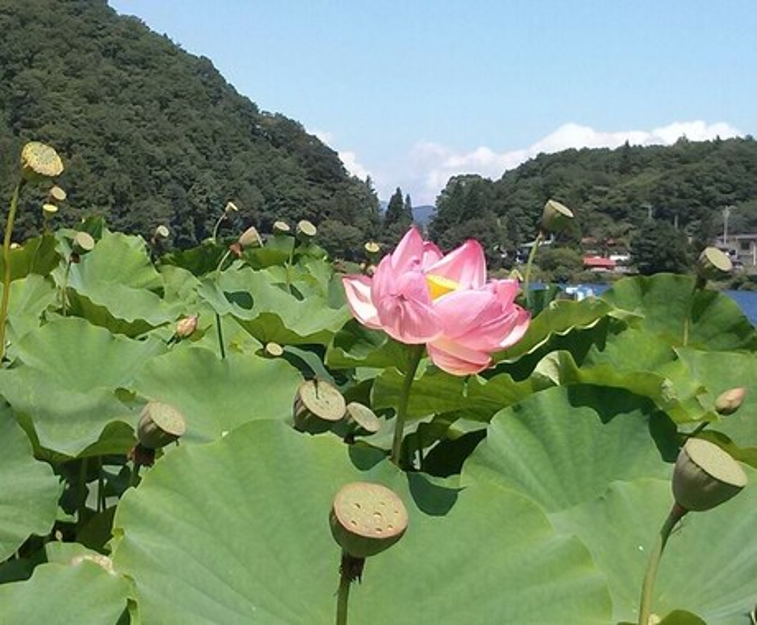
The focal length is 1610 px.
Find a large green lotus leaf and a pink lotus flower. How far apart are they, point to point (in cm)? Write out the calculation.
Large green lotus leaf: pixel (573, 444), depth ≈ 244.5 cm
Pink lotus flower: pixel (440, 303), depth ≈ 223.0 cm
Offset across the image ≈ 30.0 cm
Depth offset = 244.5 − 223.0 = 21.5 cm
Total distance = √(offset across the image² + depth offset²) = √(30.0² + 21.5²) = 36.9 cm
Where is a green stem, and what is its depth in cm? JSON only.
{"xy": [405, 400], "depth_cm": 226.5}
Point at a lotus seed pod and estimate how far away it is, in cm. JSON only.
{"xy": [367, 518], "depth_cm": 179.2}
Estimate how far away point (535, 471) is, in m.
2.43
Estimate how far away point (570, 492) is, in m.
2.41
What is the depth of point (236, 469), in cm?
214.3
